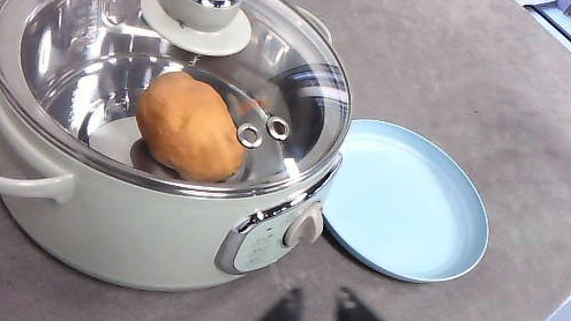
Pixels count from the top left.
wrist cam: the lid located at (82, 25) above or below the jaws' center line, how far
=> 56mm up.
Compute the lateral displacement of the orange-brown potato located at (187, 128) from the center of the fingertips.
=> Something like 92mm to the left.
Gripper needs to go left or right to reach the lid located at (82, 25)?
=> Should be left.
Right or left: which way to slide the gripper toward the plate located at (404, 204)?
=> From what I can see, right.
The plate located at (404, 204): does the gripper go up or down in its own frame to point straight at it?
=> The gripper should go down.
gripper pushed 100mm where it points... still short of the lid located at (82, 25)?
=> yes
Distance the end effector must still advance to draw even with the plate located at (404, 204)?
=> I'd say 392mm.
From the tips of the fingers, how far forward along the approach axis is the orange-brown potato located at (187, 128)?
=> Estimated 243mm.
